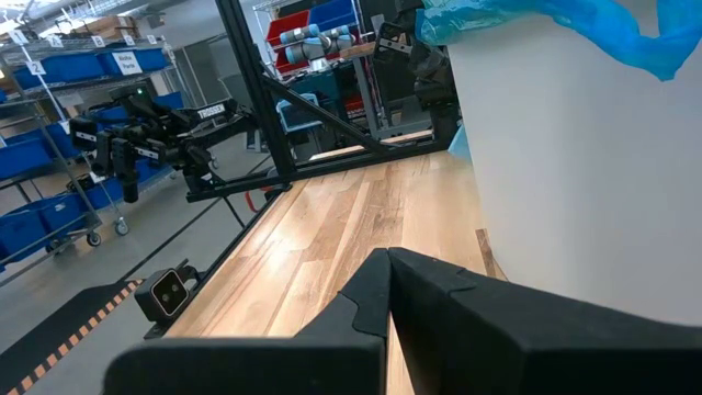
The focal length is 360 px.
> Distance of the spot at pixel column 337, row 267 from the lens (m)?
0.44 m
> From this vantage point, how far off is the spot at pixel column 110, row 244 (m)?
3.17 m
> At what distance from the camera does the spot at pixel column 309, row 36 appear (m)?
2.57 m
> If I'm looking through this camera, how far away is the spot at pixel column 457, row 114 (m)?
0.71 m
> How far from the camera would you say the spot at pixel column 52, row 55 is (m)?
3.05 m
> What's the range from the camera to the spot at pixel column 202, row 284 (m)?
0.49 m
